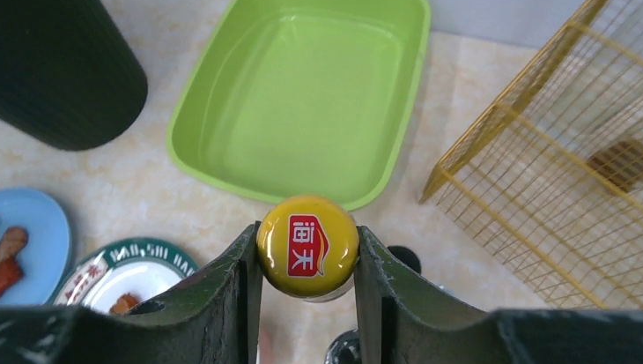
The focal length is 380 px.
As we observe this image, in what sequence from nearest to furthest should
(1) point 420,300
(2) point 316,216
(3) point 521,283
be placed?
(1) point 420,300 < (2) point 316,216 < (3) point 521,283

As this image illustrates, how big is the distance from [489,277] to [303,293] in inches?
15.29

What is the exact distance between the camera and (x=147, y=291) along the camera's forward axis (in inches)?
18.07

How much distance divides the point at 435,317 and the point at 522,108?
1.737 feet

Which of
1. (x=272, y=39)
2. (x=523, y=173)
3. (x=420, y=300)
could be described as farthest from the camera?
(x=272, y=39)

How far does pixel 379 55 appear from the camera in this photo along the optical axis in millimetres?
575

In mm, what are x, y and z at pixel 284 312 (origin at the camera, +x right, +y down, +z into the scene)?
(-44, 152, 444)

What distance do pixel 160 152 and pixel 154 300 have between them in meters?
0.51

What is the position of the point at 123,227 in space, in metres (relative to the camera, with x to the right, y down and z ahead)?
(-0.261, 0.060, 0.500)

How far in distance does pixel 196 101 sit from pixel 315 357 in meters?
0.35

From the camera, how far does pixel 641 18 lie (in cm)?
29.4

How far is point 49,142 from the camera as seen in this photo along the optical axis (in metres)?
0.52

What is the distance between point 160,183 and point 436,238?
0.37 m

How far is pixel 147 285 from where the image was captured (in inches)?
18.18

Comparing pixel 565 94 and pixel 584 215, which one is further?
pixel 584 215

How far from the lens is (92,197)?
0.52 metres

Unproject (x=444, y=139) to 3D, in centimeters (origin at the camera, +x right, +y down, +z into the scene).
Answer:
(16.7, -5.7, 51.6)

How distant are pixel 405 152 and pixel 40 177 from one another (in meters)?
0.52

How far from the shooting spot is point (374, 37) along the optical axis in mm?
587

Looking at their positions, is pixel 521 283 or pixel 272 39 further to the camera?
pixel 272 39

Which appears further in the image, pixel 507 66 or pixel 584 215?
pixel 507 66

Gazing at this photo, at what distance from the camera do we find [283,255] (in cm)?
11.9

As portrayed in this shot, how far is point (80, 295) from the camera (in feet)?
1.50
